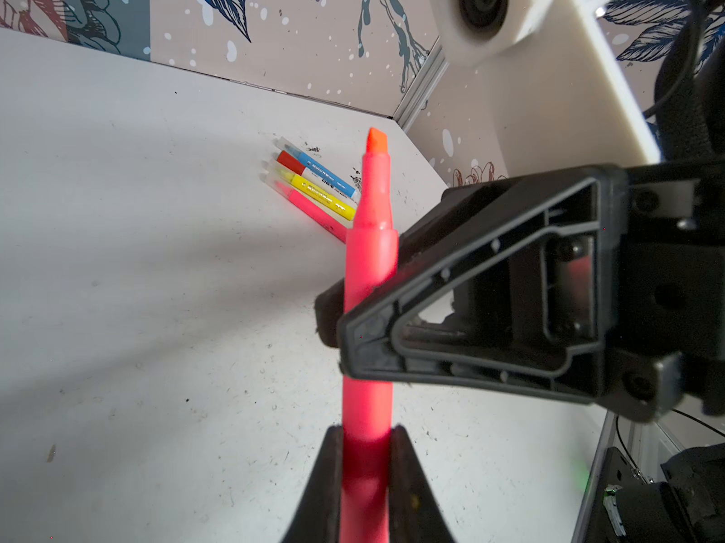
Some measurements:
Between the scuffed white table at (120, 281) and the spot at (565, 254), the more distant from the lens is the scuffed white table at (120, 281).
Between the spot at (473, 133) and the spot at (50, 333), the object deeper in the scene is the spot at (473, 133).
The spot at (377, 168) is at a depth of 3.5 inches.
The difference in camera distance, the spot at (181, 260) minus the spot at (107, 297), is 1.8 inches.
The photo places the spot at (298, 221) at a depth of 14.9 inches.
A string stretched from the scuffed white table at (120, 281) to the spot at (565, 254) would measure 11.4 inches.
